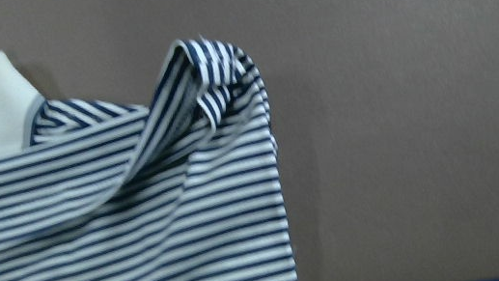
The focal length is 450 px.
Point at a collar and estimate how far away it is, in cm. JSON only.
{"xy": [10, 102], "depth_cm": 24.7}
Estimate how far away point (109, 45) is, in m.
0.249
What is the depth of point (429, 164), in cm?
20.8
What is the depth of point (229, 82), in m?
0.212
